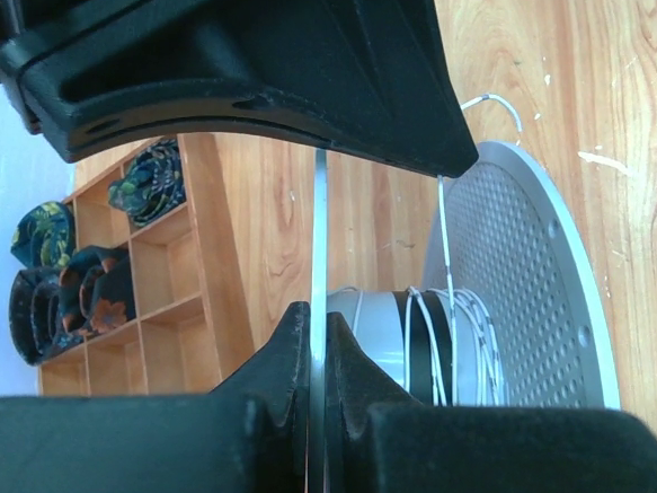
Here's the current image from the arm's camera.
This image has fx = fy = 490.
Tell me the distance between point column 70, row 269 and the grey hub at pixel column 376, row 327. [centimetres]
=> 41.8 centimeters
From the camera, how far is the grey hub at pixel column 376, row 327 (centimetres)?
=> 16.9 centimeters
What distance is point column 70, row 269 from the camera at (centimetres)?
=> 48.3 centimeters
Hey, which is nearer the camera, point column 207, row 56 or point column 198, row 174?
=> point column 207, row 56
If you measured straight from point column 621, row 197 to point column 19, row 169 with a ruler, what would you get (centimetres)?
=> 62.4 centimeters
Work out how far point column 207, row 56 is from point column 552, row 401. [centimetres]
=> 11.9 centimeters
